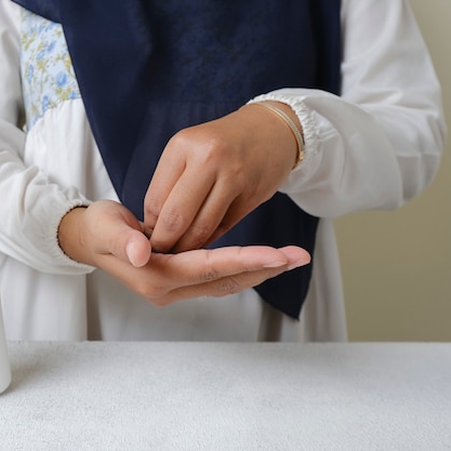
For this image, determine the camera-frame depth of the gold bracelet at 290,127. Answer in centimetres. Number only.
74.8
